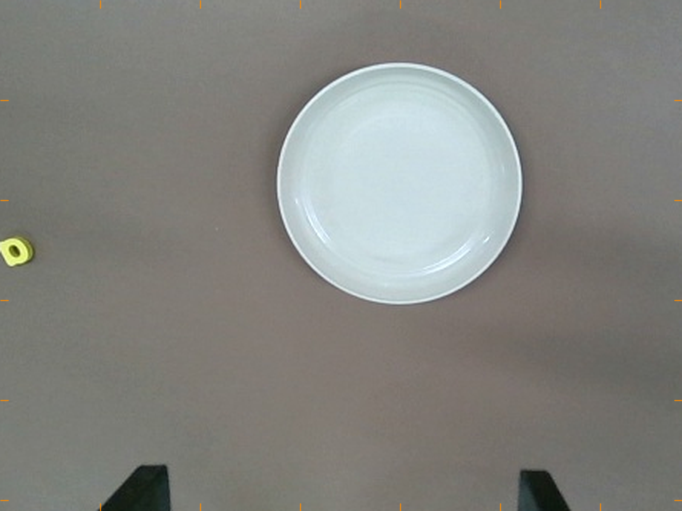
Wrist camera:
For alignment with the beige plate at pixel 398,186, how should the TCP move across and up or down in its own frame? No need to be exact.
2 cm right / 9 cm up

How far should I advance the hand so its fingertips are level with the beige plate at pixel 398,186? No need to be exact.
roughly 35 cm

